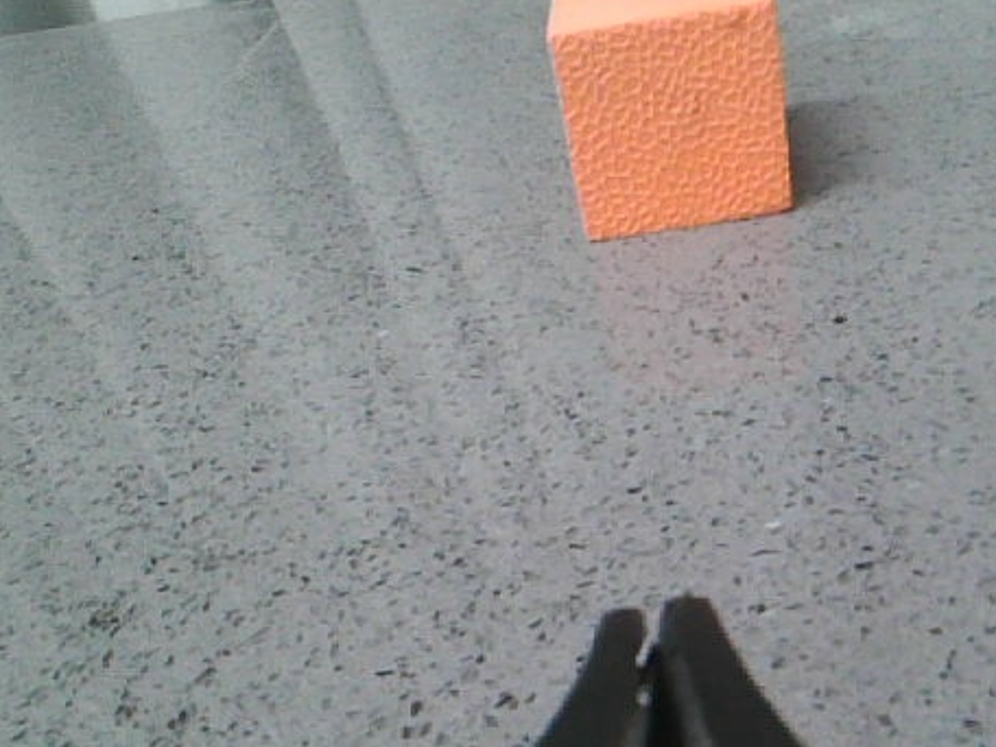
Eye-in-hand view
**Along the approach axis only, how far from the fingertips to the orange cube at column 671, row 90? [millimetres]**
198 mm

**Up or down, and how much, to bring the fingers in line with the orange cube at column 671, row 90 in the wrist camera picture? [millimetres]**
Up 45 mm

